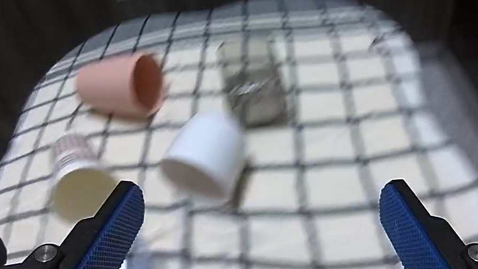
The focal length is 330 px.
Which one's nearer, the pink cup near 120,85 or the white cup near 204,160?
white cup
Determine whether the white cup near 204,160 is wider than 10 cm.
no
